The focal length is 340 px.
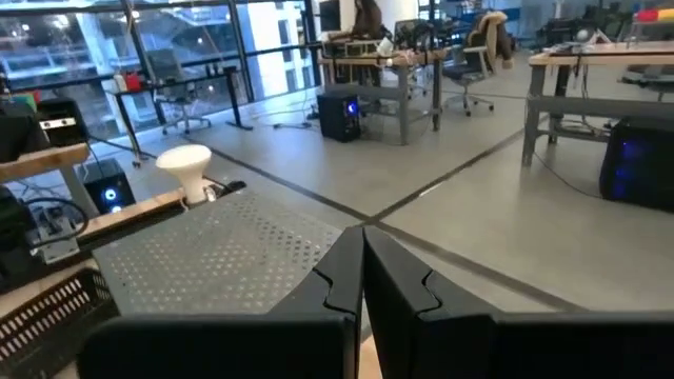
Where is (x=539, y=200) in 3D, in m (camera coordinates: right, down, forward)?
(1.336, 0.084, 2.226)

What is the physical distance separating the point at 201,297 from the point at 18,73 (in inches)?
174.55

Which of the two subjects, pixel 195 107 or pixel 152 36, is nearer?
pixel 152 36

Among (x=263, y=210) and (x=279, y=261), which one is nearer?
(x=279, y=261)

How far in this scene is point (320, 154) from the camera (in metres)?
3.367

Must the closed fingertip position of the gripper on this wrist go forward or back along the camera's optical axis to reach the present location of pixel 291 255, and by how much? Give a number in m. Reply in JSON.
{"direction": "forward", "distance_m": 0.244}

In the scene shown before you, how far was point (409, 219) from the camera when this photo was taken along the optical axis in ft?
7.149

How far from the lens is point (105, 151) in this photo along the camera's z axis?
12.311 ft

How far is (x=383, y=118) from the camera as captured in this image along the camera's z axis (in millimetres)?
3571

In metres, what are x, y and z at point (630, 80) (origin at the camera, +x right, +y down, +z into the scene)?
(2.596, -0.942, 2.983)

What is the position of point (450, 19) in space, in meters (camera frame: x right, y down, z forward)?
(1.329, -1.944, 3.938)

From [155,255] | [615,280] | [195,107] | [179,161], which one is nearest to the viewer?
[155,255]

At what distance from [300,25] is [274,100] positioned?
1089 mm

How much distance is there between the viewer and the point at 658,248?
1.709 m

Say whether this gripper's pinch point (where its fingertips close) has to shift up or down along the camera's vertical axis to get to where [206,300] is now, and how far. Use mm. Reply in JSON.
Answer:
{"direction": "down", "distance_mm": 83}

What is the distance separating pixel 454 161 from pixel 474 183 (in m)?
0.411

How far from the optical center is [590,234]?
186.5 centimetres

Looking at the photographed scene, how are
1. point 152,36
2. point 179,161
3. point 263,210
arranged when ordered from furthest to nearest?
1. point 152,36
2. point 179,161
3. point 263,210

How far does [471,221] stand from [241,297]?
78.97 inches

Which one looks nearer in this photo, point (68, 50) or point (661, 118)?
point (661, 118)

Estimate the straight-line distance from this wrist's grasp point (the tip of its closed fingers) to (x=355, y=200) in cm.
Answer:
234.6

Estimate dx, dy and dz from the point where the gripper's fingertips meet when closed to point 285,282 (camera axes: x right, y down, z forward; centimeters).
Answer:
(-5.6, 6.9, 20.8)

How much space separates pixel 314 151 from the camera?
3446mm

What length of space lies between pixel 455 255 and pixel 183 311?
171.8 centimetres

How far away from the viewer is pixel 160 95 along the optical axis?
4.091 metres

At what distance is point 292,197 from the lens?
2607 mm

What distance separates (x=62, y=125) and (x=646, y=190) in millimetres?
2725
